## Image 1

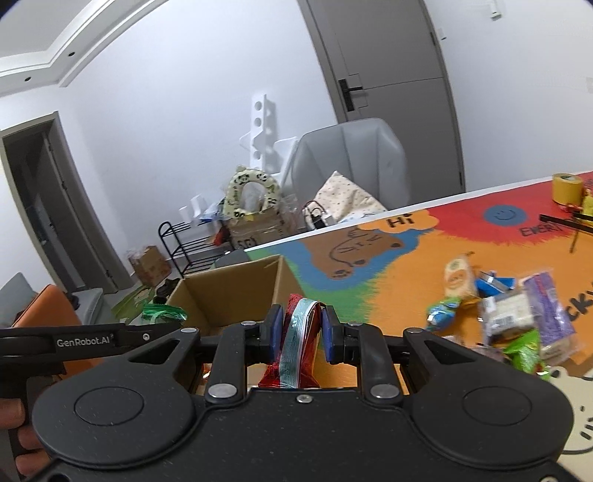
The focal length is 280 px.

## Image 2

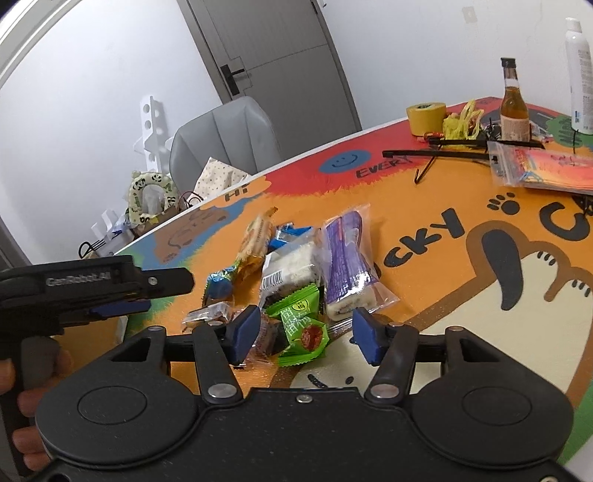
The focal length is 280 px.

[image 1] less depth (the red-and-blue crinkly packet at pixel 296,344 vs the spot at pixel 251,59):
the red-and-blue crinkly packet at pixel 296,344
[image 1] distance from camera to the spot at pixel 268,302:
384 mm
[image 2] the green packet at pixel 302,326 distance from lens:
199 mm
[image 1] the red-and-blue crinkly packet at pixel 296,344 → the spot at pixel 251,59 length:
2088 mm
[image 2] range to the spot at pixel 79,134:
1486 mm
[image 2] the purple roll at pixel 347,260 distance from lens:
233 mm
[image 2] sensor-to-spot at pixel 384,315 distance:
214 mm
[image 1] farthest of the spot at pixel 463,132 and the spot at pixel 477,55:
the spot at pixel 463,132
